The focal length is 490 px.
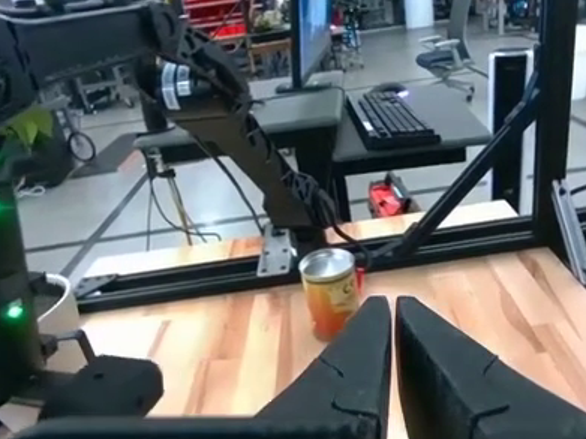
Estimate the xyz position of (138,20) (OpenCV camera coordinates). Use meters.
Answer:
(-0.110, -0.143, 0.366)

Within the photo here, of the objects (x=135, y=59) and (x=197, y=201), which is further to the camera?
(x=197, y=201)

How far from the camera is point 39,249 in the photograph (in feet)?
10.739

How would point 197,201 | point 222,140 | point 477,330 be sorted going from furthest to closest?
point 197,201, point 477,330, point 222,140

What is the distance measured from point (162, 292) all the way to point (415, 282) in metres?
0.381

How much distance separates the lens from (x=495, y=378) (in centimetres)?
6.5

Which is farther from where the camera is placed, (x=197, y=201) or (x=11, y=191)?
(x=197, y=201)

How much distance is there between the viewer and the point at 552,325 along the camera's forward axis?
0.548 m

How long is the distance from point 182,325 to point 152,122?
1.987 ft

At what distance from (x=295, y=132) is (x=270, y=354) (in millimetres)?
573

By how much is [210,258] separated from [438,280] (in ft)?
1.270

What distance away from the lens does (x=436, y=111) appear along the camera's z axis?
3.943 ft

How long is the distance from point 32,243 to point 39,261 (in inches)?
13.35

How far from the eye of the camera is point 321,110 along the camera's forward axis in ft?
3.649

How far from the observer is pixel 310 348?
0.597m

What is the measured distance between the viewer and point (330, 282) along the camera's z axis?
1.850 feet

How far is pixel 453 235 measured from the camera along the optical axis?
2.466 feet

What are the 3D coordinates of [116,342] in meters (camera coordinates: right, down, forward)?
(-0.240, 0.169, 0.688)

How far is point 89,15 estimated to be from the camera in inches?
12.57

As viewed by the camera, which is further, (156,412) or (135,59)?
(156,412)

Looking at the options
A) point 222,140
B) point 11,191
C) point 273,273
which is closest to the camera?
point 11,191

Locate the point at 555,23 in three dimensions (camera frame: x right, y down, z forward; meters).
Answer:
(0.328, -0.246, 0.577)

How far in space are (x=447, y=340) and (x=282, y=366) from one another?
0.526m
